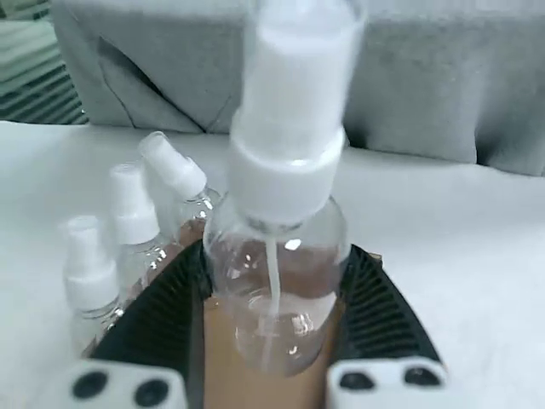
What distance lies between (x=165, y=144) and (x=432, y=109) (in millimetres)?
283

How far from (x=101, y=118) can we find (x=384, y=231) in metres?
0.357

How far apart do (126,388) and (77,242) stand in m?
0.109

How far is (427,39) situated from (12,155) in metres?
0.503

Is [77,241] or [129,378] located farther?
[77,241]

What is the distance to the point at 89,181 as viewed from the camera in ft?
1.476

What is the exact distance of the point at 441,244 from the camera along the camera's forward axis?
35.9cm

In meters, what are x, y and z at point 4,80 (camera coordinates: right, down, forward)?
(-0.551, -0.248, 0.762)

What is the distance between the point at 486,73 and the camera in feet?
1.141

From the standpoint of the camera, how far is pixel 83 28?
0.326m

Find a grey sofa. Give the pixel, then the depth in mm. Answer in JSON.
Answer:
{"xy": [426, 77], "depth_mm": 363}

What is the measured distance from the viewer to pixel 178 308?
0.100 meters

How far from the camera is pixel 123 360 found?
81mm

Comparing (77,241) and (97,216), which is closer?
(77,241)

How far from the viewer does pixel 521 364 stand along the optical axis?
0.268m

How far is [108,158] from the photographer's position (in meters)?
0.486

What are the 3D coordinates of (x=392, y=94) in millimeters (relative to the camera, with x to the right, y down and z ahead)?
(111, -110, 383)

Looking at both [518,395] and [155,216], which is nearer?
[155,216]
